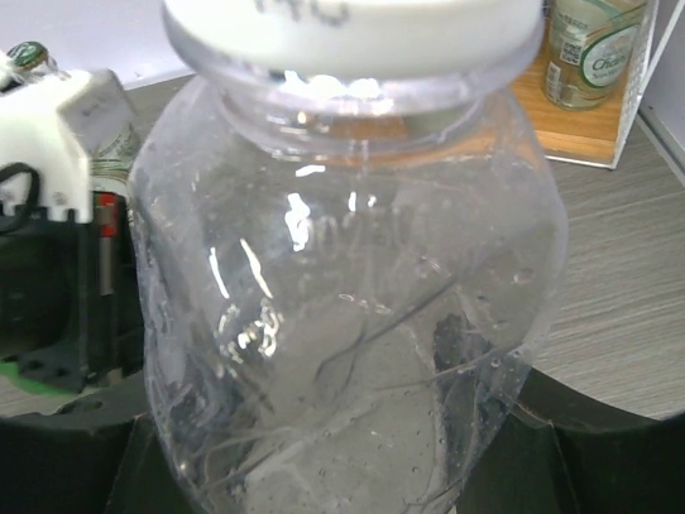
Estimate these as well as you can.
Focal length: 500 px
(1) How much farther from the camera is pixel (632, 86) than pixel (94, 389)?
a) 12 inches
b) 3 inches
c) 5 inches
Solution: c) 5 inches
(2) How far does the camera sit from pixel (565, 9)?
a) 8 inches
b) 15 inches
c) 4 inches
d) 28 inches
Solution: b) 15 inches
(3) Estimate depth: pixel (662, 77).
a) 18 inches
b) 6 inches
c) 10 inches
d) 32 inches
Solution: a) 18 inches
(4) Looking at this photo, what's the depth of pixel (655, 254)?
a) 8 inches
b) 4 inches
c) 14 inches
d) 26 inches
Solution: c) 14 inches
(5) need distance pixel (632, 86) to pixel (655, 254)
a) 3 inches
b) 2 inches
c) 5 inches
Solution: c) 5 inches
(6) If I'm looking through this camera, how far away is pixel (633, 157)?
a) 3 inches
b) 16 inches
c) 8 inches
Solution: b) 16 inches
